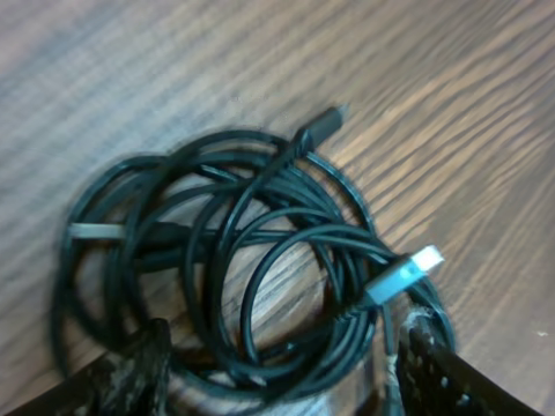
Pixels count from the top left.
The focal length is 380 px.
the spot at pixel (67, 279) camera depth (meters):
0.133
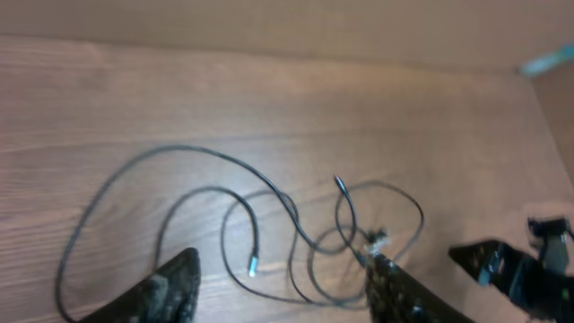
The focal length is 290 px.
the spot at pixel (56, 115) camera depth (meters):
0.403
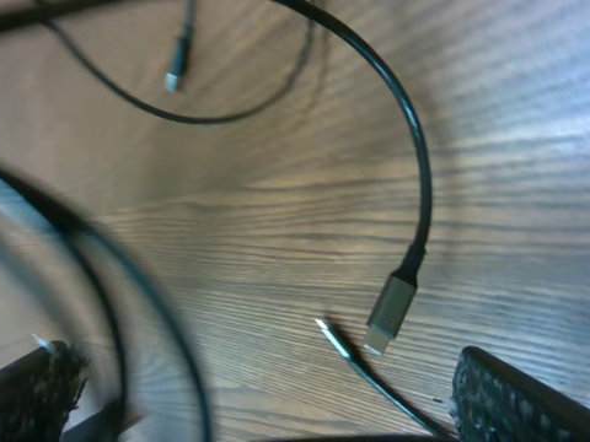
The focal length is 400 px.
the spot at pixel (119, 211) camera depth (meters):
0.428
